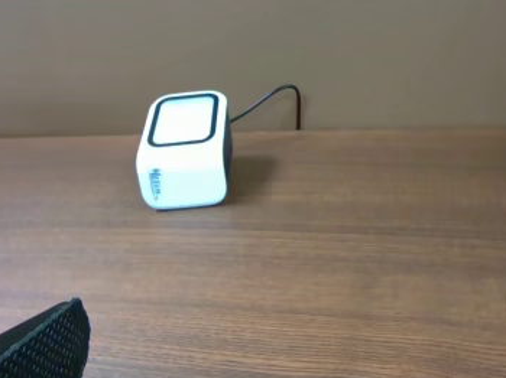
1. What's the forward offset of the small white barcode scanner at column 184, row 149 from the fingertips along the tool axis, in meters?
roughly 0.359 m
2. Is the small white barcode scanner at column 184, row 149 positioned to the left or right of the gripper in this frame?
left
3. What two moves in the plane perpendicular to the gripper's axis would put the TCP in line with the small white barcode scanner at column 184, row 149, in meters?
left: 0.133 m, down: 0.120 m
